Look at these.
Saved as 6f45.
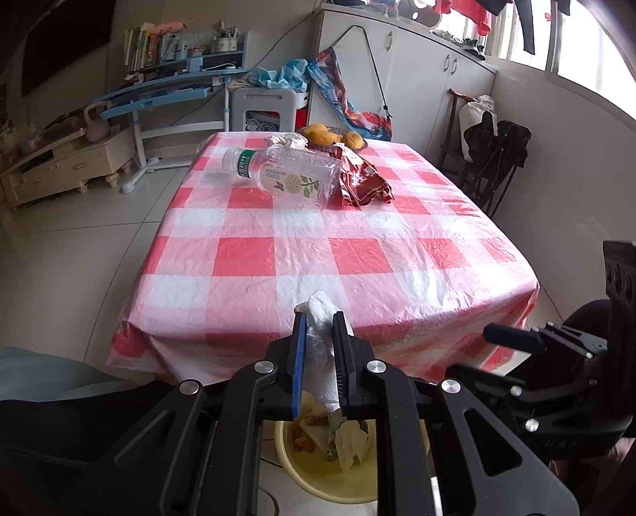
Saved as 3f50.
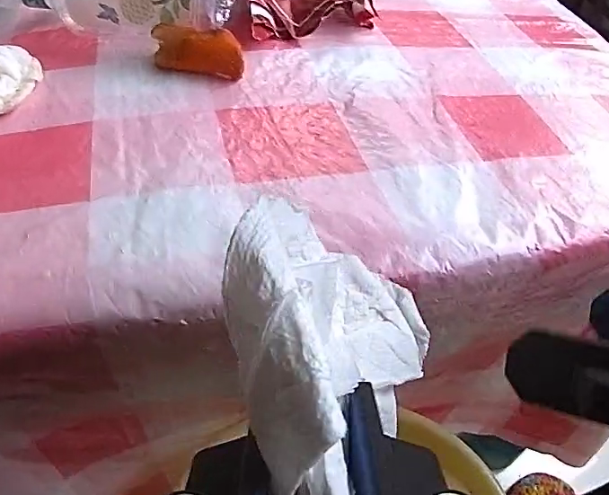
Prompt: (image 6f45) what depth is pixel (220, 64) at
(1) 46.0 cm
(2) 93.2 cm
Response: (2)

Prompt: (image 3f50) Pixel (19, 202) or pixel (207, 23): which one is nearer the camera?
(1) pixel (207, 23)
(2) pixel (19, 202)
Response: (2)

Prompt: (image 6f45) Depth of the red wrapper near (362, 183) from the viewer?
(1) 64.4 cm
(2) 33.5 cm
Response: (2)

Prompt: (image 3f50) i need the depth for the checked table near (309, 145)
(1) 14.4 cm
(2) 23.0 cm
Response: (2)

